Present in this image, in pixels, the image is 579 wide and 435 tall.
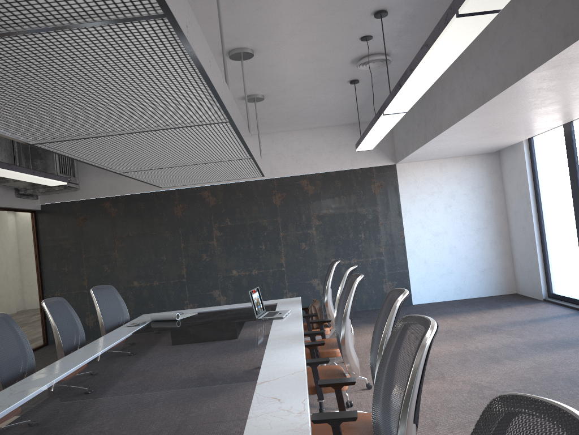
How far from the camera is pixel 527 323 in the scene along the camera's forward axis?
655 cm

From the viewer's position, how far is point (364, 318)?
8.18 meters

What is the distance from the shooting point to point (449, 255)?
9.00 metres

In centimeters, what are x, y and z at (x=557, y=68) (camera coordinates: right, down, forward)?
(204, -114, 382)

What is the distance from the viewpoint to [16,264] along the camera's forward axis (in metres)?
8.37

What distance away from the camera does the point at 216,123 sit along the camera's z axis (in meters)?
3.30

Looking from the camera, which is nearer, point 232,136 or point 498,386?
point 232,136

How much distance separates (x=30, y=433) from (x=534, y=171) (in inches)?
307

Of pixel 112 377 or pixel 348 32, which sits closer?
pixel 112 377

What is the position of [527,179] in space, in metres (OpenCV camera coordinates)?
(3.83, -0.61, 8.07)

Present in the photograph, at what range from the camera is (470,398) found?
13.6ft

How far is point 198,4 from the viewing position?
387cm

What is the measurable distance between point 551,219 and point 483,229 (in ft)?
4.81

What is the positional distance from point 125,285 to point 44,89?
7.19m

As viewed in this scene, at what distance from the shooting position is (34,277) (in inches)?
350

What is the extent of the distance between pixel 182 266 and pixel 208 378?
249 inches

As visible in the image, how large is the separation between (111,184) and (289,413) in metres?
7.79

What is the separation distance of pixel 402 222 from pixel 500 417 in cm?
821

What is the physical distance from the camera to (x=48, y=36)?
70.4 inches

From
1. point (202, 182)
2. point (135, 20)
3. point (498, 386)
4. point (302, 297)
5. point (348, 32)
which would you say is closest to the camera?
point (135, 20)

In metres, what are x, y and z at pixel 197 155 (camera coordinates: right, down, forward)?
(-0.83, -0.56, 4.55)

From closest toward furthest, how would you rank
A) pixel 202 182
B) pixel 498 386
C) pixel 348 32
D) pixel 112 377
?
1. pixel 112 377
2. pixel 498 386
3. pixel 348 32
4. pixel 202 182
